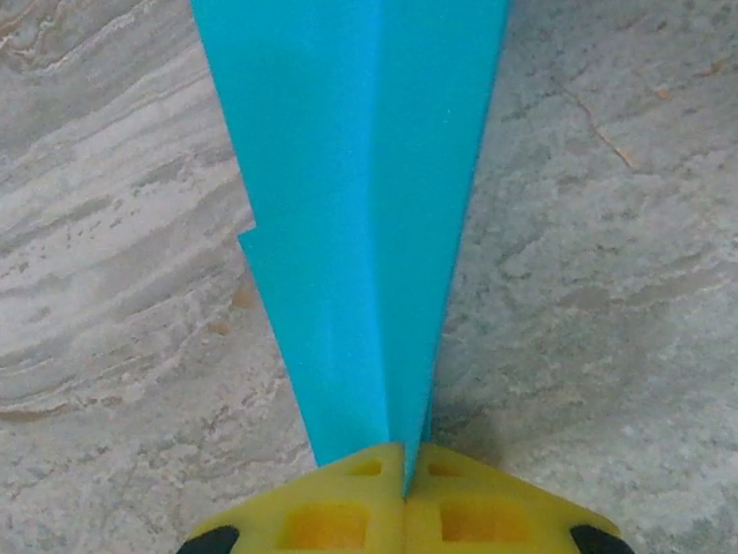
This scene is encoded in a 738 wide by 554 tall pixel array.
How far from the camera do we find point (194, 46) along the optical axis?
0.369 feet

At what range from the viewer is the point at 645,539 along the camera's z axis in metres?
0.08

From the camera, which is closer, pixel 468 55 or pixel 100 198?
pixel 468 55

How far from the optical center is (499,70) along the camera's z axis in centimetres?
9.2

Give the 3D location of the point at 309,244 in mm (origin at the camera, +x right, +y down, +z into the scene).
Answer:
(-11, -6, 101)

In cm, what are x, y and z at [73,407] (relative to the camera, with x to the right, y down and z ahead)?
(-6.6, 2.9, 12.1)

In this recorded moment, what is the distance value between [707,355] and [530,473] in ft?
0.11

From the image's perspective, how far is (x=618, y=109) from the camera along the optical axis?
8.5 cm

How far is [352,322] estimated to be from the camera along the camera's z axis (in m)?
0.10

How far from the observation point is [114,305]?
0.386ft

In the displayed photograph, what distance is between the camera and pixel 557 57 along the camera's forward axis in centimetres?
8.9

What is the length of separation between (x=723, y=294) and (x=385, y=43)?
0.07m

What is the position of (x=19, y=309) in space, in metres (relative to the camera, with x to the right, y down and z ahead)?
(-0.082, 0.008, 0.127)

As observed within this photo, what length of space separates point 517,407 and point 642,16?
69 mm

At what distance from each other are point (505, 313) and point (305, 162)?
0.153 ft

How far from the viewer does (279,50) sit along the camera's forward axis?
0.337 feet

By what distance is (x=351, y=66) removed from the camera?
9.8cm

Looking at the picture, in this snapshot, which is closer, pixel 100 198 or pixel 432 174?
pixel 432 174

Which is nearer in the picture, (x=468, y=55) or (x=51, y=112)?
(x=468, y=55)

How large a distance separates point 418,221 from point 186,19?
0.07m
